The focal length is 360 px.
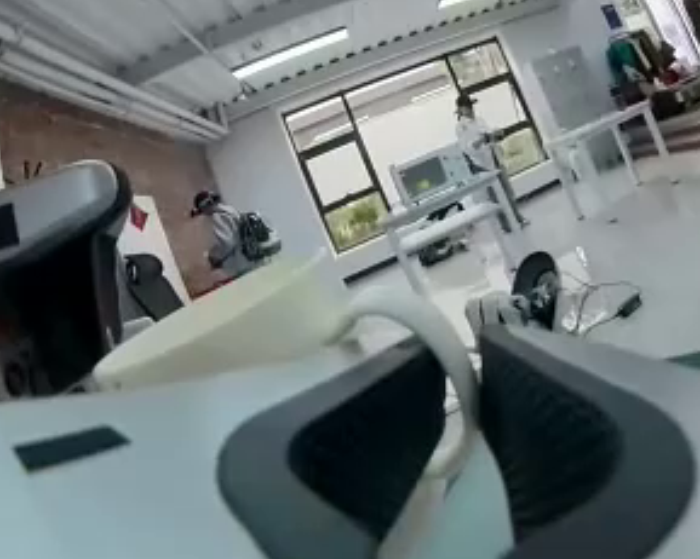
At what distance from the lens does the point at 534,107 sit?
3.741 meters

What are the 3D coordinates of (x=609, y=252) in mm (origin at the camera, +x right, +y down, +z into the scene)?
(1628, -71, 1992)

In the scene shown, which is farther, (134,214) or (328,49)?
(328,49)

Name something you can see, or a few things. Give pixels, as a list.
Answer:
- cup [228, 323]
- looped handle [454, 356]

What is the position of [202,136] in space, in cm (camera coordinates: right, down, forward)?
(-198.1, -169.8, 454.0)

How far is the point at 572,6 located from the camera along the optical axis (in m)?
3.241

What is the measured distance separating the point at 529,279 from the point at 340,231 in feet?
10.577

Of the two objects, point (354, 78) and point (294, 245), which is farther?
point (294, 245)

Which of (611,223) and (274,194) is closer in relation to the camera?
(611,223)

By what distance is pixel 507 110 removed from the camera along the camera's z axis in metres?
3.855

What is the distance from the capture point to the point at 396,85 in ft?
13.313

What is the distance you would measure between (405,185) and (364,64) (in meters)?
2.827

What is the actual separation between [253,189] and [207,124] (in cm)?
100.5

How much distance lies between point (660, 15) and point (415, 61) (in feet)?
12.058

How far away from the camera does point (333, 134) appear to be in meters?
4.373

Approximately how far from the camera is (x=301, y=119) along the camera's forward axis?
4.390 meters

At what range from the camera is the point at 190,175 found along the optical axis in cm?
440.7

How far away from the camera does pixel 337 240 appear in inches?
187.99
